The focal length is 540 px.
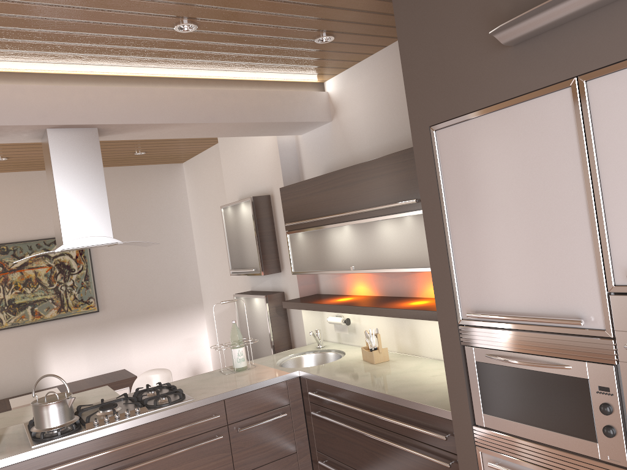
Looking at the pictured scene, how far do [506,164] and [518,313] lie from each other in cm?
51

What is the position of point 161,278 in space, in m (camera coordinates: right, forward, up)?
(-1.65, 5.88, -0.47)

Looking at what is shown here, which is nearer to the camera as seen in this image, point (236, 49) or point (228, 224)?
point (236, 49)

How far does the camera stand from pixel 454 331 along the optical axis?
6.88ft

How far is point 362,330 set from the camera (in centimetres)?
362

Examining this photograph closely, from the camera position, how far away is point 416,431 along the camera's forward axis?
241 cm

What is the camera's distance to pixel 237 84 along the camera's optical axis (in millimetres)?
3302

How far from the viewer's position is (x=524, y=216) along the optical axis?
178 cm

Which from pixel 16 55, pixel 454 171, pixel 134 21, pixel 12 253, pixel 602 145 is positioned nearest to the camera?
pixel 602 145

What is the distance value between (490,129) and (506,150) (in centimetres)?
10

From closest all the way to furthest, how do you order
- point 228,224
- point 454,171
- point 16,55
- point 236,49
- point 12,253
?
point 454,171
point 16,55
point 236,49
point 228,224
point 12,253

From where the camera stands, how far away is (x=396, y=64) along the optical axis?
304cm

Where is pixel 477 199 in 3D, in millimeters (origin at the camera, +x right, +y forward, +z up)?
(584, 1930, 127)

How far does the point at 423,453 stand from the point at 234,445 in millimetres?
1145

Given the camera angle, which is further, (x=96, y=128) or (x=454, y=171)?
(x=96, y=128)

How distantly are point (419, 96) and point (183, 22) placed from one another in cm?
108

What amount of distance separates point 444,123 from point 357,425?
1.63 m

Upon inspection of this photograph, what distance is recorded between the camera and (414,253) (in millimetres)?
2656

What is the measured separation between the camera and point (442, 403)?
2.33 m

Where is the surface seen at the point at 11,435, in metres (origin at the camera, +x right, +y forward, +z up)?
(-1.54, 2.77, -1.02)

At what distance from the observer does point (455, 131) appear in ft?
6.49

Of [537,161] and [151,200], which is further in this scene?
[151,200]

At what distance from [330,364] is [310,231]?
0.83 metres
